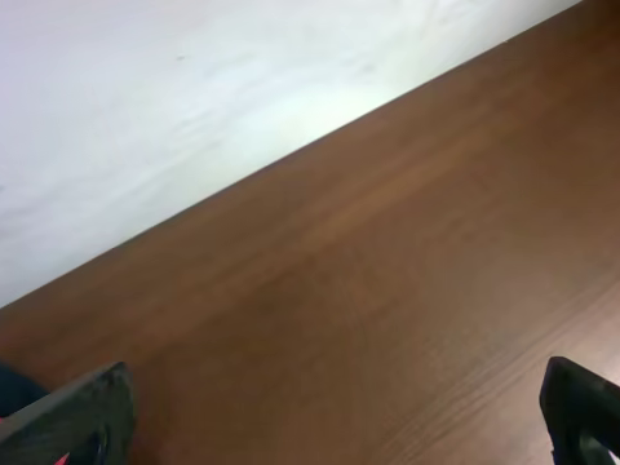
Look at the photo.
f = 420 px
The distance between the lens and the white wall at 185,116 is 45 centimetres.
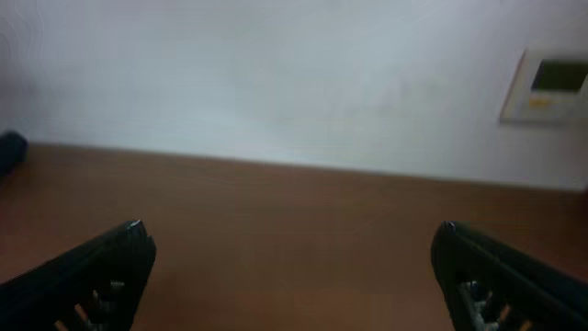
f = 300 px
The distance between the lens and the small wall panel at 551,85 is 53 centimetres.
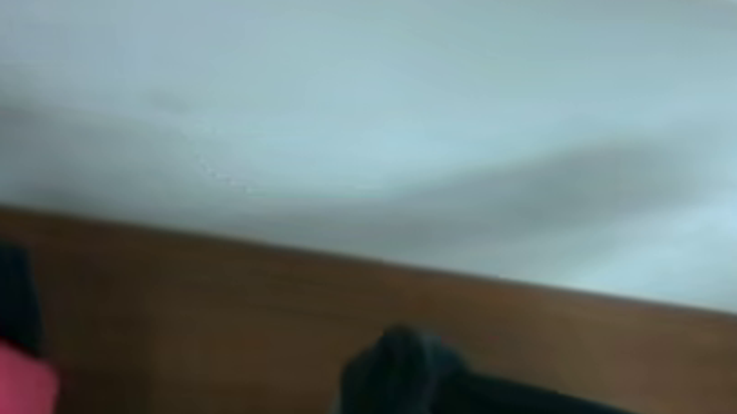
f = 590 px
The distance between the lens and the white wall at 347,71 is 45 centimetres.
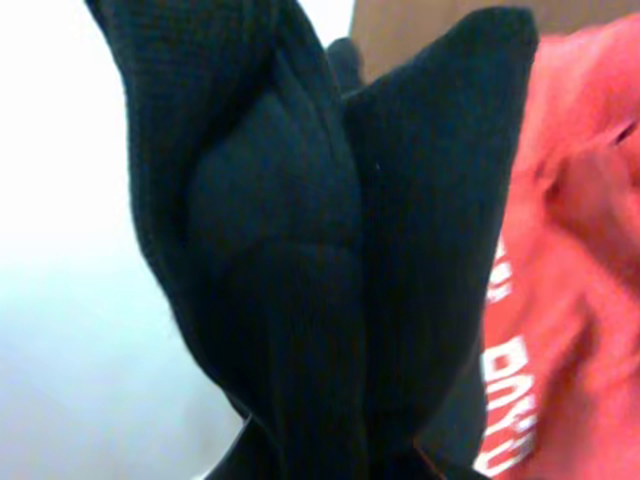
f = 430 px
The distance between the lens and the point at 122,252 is 33 centimetres.
